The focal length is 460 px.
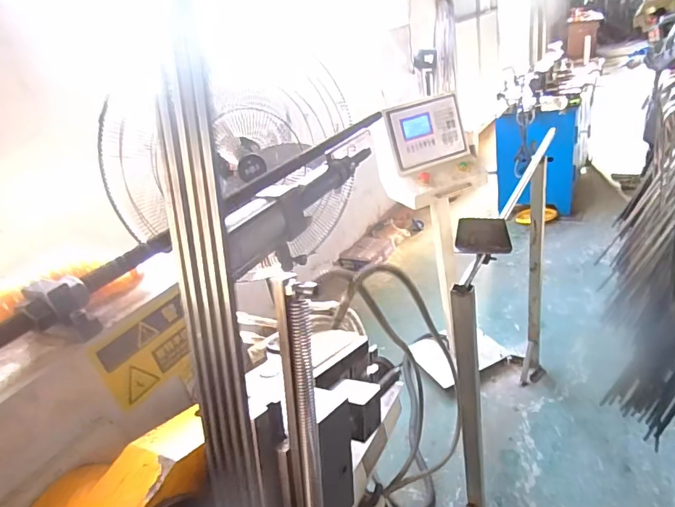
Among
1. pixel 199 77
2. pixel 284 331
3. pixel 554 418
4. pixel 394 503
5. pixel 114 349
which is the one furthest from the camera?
pixel 554 418

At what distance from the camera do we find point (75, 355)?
0.522 m

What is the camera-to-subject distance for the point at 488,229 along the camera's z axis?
1102mm

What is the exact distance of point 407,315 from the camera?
2253mm

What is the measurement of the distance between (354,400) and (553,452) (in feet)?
4.991

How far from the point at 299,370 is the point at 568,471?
5.535 ft

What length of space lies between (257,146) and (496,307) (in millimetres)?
1743

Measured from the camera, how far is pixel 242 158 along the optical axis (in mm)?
1460

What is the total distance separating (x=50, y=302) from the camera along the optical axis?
1.714 feet

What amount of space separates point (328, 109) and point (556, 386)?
153.0 centimetres

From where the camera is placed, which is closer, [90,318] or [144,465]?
[144,465]

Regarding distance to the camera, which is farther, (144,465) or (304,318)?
(144,465)

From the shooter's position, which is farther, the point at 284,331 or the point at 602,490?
the point at 602,490

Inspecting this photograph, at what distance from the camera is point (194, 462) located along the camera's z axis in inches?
17.86

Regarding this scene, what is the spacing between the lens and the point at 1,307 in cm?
58.2

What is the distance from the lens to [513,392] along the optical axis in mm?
2028

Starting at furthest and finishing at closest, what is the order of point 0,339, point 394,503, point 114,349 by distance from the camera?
1. point 394,503
2. point 114,349
3. point 0,339

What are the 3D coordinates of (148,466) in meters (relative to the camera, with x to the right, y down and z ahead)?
(-0.181, 0.207, 0.448)

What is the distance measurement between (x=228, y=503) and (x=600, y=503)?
161.1 centimetres

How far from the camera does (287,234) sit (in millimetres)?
1020

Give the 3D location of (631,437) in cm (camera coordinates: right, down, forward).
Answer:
(116.9, 73.0, 168.7)

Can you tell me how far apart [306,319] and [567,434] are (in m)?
1.835

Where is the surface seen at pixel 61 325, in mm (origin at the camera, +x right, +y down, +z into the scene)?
(-302, 82, 534)
